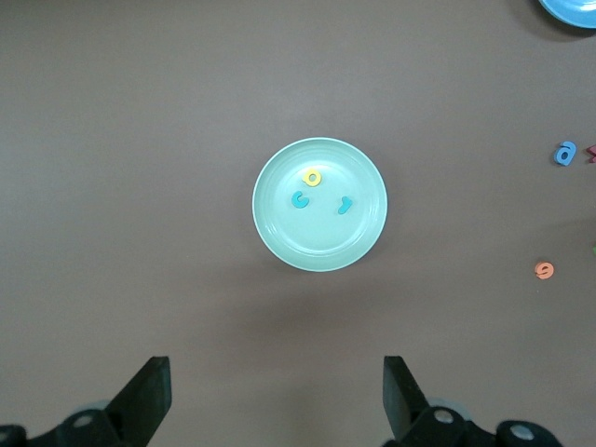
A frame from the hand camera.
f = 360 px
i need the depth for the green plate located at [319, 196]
545 millimeters

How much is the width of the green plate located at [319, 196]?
196 millimeters

